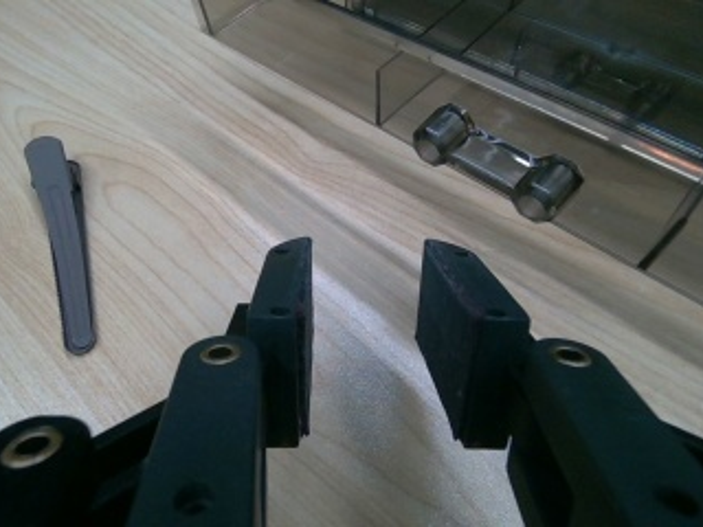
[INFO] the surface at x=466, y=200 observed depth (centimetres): 15.6
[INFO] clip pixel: x=62, y=244
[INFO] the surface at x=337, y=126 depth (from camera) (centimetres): 17.7
